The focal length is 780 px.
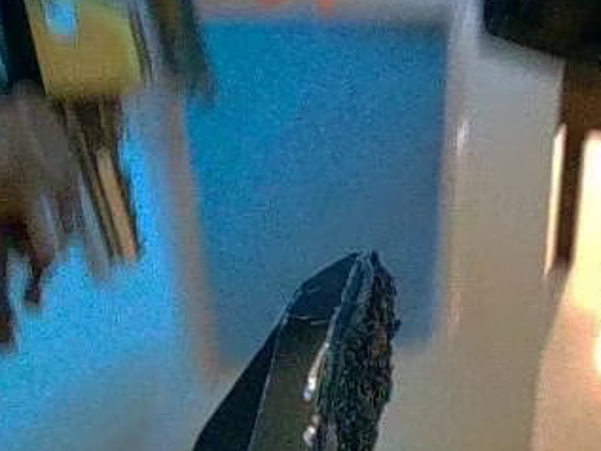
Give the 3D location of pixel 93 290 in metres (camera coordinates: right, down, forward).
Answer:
(-0.036, 0.011, 0.142)

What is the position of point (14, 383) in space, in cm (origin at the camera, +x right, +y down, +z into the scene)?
(-4.5, 2.5, 13.1)

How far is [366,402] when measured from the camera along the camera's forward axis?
3.51 inches

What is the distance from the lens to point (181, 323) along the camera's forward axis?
165 millimetres

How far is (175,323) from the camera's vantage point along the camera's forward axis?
16.3 centimetres

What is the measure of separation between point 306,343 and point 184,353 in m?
0.09

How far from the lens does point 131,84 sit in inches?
5.06

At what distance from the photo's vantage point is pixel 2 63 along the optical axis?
112 millimetres

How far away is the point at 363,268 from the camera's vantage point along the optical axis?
10.3cm

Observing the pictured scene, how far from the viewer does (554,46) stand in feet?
0.39

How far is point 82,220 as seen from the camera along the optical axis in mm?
131

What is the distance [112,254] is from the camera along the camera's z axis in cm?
14.0

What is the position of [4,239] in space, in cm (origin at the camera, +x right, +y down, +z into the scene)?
(-4.3, 0.2, 12.1)
